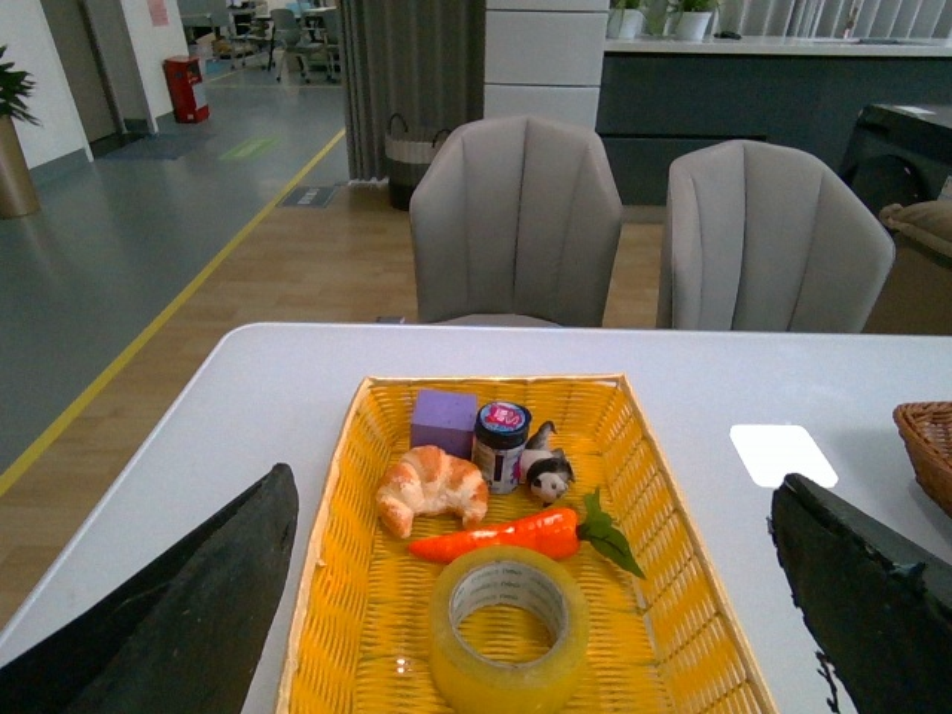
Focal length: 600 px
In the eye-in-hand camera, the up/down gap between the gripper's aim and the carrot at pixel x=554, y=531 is 28.0 cm down.
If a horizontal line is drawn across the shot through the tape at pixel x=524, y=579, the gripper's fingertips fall above it.
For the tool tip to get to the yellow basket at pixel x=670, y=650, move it 12.9 cm right, 31.2 cm down and 18.1 cm forward.
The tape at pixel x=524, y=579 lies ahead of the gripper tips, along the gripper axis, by 21.9 cm.
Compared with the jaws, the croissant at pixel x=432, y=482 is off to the left.
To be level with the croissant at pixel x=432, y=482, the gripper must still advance 31.2 cm.
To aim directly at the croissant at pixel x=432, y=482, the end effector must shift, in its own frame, down.
